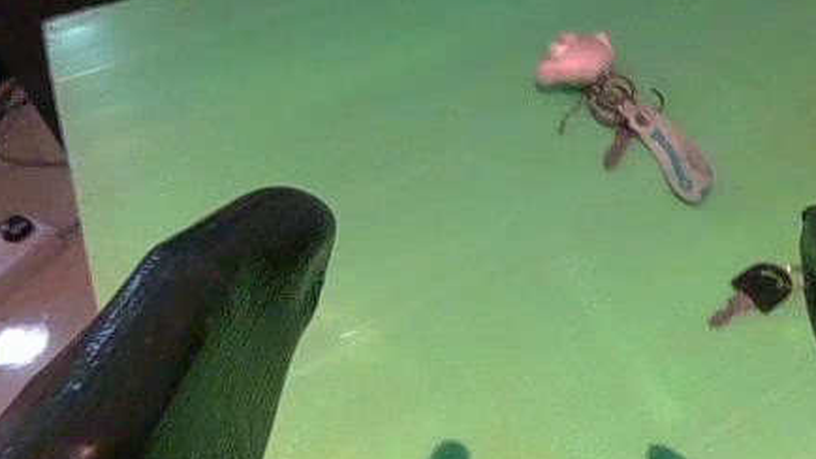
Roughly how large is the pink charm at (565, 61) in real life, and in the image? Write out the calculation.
Physical size ≈ 3.8 cm
Opposite edges: (540, 61), (612, 61)
Size in the image = 612 - 540 = 72 px
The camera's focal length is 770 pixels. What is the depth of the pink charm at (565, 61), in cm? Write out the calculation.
Depth = focal length × physical size / size in the image = 770 × 3.8 / 72 = 40.6 cm
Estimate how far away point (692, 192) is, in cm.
35.8
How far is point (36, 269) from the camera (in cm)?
104.5
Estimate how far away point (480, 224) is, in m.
0.353
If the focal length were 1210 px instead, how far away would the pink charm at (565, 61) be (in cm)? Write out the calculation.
Depth = focal length × physical size / size in the image = 1210 × 3.8 / 72 = 63.9 cm
